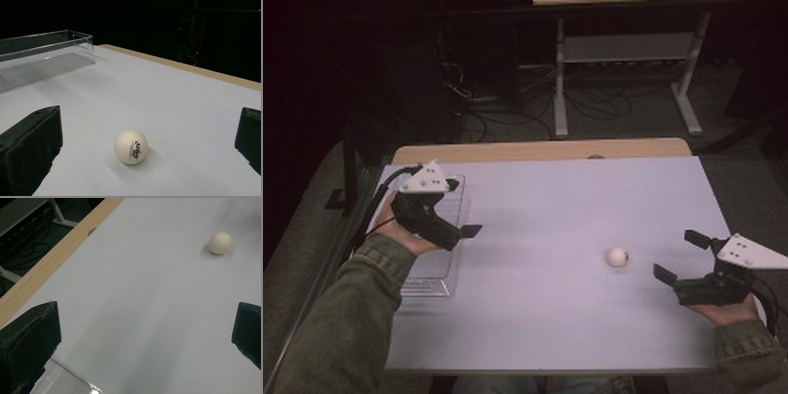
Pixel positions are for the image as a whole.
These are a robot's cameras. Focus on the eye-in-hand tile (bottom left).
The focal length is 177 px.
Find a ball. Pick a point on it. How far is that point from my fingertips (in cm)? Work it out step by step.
Where the fingertips would meet: pixel (146, 306), depth ≈ 11.2 cm
Ball: pixel (219, 243), depth ≈ 31.4 cm
Ahead = object depth - fingertip depth = 31.4 - 11.2 = 20.2 cm
Right of the fingertips ≈ 15.1 cm
Down from the fingertips ≈ -10.0 cm
Distance = √(ahead² + right² + down²) = √(20.2² + 15.1² + (-10.0)²) = 27.1 cm
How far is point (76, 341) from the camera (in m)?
0.289
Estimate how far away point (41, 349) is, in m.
0.070
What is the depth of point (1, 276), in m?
1.513
